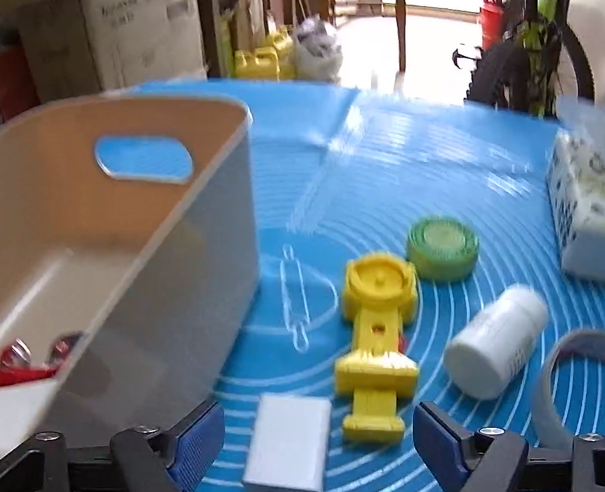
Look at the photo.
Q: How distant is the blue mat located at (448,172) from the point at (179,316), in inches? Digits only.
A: 11.4
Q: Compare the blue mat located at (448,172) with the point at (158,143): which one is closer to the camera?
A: blue mat located at (448,172)
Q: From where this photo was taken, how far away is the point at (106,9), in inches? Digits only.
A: 31.3
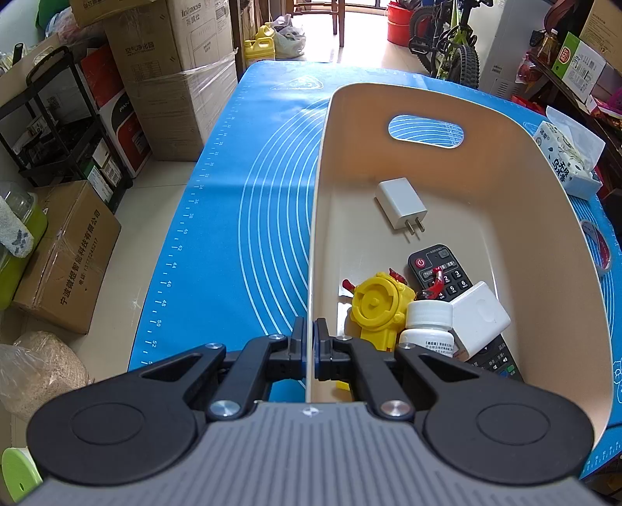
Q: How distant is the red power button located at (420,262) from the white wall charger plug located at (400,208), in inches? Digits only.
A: 2.2
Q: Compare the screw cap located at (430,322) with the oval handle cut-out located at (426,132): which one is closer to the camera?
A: screw cap
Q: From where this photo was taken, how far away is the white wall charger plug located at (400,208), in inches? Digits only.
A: 10.5
